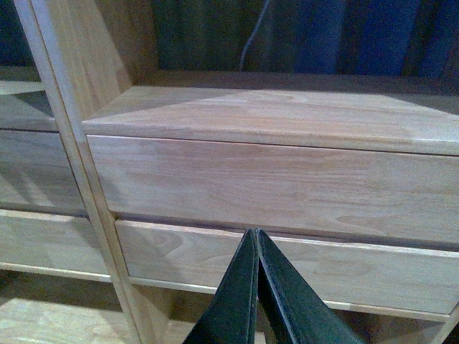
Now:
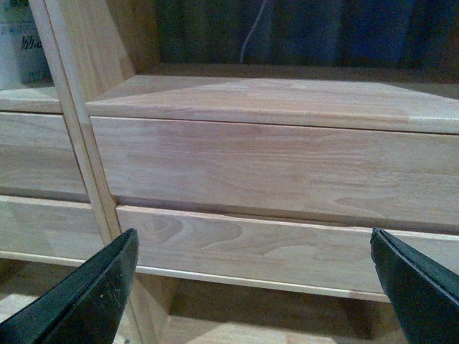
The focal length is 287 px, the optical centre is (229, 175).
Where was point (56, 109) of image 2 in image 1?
[51, 127]
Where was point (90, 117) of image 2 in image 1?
[86, 136]
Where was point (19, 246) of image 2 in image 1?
[18, 258]
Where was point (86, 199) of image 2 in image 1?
[84, 214]
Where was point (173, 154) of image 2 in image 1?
[171, 172]
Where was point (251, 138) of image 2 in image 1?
[251, 158]
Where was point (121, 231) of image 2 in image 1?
[120, 245]
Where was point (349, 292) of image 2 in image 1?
[350, 304]
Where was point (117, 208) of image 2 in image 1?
[116, 223]
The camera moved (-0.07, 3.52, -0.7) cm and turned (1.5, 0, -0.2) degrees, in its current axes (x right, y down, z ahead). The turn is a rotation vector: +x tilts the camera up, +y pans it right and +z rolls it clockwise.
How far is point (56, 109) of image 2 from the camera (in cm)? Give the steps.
Same point in image 1: (51, 127)
Lens distortion: small
Without the rotation = (51, 127) rotated by (-1.5, 0, 0.2) degrees = (52, 134)
Disparity in y = 134 - 109 = 25 px
Pixels from centre = 134 - 175 = -41 px
Depth = (focal length * move down - pixels from centre * move ahead) / disparity = (287 * 3.52 - (-41) * (-0.7)) / 25 = (1010.24 - 28.7) / 25 = 981.54 / 25 = 39.3 cm
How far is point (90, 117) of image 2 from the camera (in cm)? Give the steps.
Same point in image 1: (86, 136)
Lens distortion: small
Without the rotation = (86, 136) rotated by (-1.5, 0, 0.2) degrees = (87, 143)
Disparity in y = 143 - 117 = 26 px
Pixels from centre = 143 - 175 = -32 px
Depth = (focal length * move down - pixels from centre * move ahead) / disparity = (287 * 3.52 - (-32) * (-0.7)) / 26 = (1010.24 - 22.4) / 26 = 987.84 / 26 = 38.0 cm
